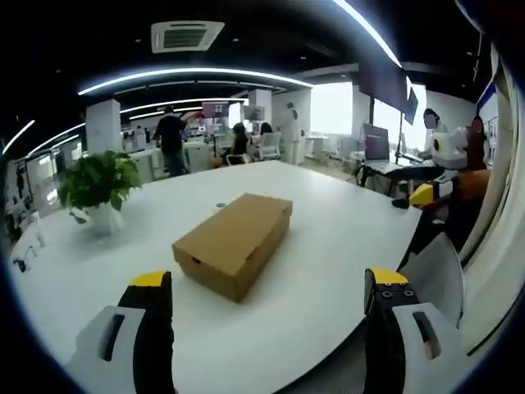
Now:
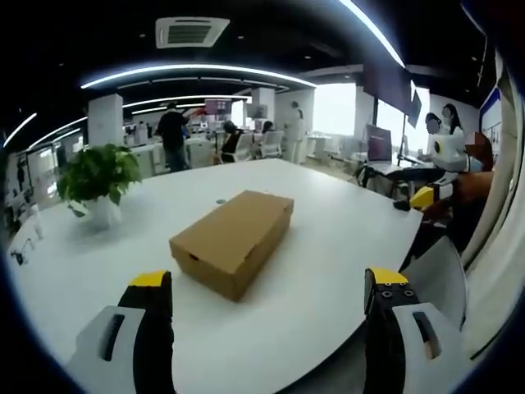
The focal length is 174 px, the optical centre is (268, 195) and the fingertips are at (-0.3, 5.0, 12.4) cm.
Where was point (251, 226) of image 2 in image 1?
[251, 229]
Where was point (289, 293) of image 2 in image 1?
[289, 293]
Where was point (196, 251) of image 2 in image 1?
[198, 254]
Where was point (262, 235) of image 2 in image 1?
[263, 238]
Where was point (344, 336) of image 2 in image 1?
[342, 336]
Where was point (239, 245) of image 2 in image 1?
[240, 247]
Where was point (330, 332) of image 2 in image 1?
[330, 331]
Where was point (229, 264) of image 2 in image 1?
[230, 266]
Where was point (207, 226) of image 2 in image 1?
[208, 229]
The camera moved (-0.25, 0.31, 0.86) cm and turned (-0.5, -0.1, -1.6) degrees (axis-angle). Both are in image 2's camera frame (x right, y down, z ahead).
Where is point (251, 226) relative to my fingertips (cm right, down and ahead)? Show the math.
In image 1: (251, 229)
Lens distortion: small
Corrected for the turn = (251, 229) rotated by (0.5, 0.1, 1.6) degrees = (250, 227)
Disparity in x = 250 - 251 = -1 px, too small to triangulate
Estimated depth ~ 35.2 cm
Right of the camera = (x - centre x) * depth / focal length = (251 - 268) * 35.2 / 174 = -3.4 cm
Down from the camera = (y - centre y) * depth / focal length = (226 - 195) * 35.2 / 174 = 6.3 cm
Offset = (right, down, depth) - fingertips = (-3.4, 6.3, 35.2) - (-0.3, 5.0, 12.4) = (-3.1, 1.3, 22.8) cm
Would the fingertips close on that exact spot? no
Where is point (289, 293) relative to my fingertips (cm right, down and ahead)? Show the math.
In image 1: (289, 293)
Lens distortion: too large to triangulate
Estimated depth ~ 29.5 cm
Right of the camera ~ 3.9 cm
Down from the camera ~ 18.8 cm
Offset = (right, down, depth) - fingertips = (3.9, 18.8, 29.5) - (-0.3, 5.0, 12.4) = (4.2, 13.8, 17.1) cm
Would the fingertips close on that exact spot? no
